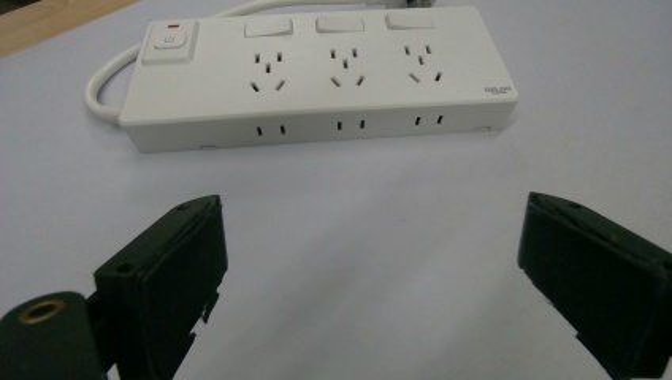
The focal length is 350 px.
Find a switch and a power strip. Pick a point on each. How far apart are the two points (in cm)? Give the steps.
Switch: at (330, 24), depth ≈ 21.2 cm
Power strip: at (362, 75), depth ≈ 19.3 cm
Gap across the image ≈ 4.2 cm
Depth gap = 21.2 - 19.3 = 1.9 cm
Straight-line distance = √(gap across the image² + depth gap²) = √(4.2² + 1.9²) = 4.6 cm
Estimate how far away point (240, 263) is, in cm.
16.5
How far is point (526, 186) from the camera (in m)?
0.19
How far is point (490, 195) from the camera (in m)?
0.18
